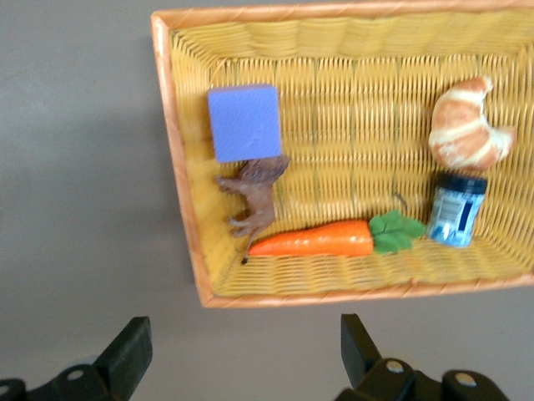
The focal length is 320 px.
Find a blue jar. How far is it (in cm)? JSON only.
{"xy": [459, 198], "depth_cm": 34.2}
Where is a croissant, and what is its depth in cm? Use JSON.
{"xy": [464, 142], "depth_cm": 32.0}
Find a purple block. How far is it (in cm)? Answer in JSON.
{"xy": [244, 112], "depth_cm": 28.1}
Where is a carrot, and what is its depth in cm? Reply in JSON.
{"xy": [347, 237], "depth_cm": 36.4}
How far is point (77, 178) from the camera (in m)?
0.360
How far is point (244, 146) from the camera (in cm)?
29.2
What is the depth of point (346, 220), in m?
0.390
